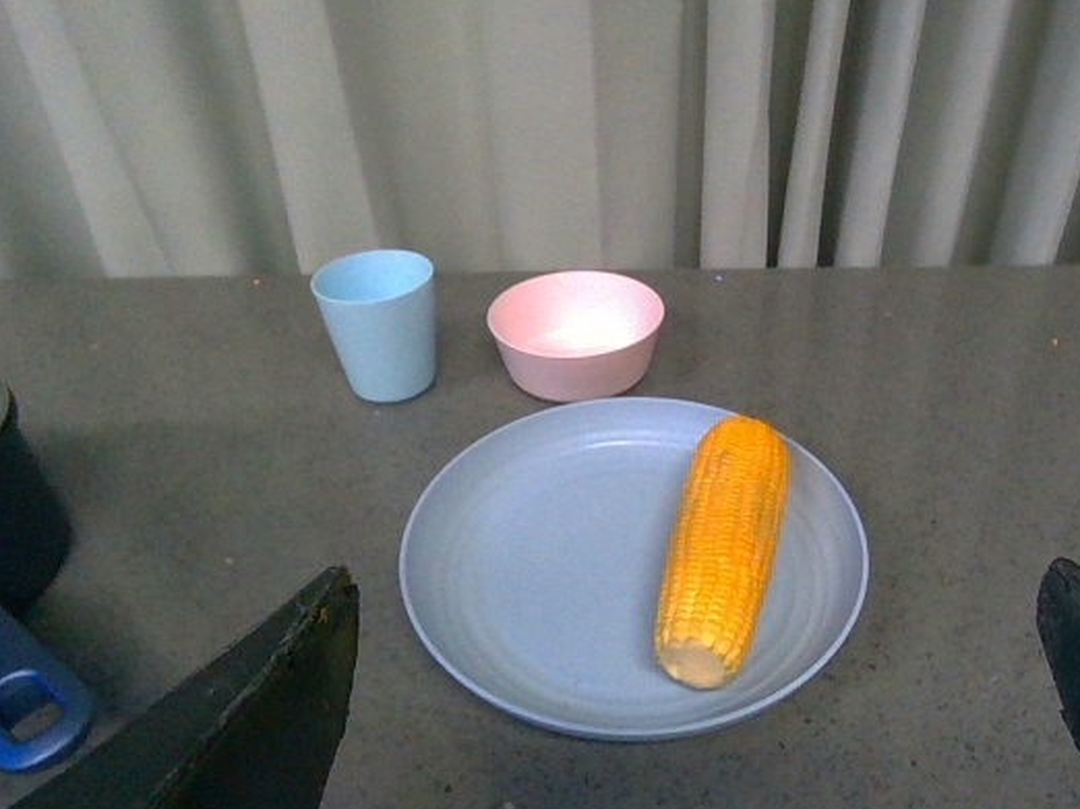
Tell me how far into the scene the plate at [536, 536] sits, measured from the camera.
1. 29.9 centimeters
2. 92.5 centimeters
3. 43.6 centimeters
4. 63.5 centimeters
3
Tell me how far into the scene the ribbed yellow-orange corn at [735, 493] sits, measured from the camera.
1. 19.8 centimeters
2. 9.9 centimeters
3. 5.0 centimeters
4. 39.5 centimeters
4
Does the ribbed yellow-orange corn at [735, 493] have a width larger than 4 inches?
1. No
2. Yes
1
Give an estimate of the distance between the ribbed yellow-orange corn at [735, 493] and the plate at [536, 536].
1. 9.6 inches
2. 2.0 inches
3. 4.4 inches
3
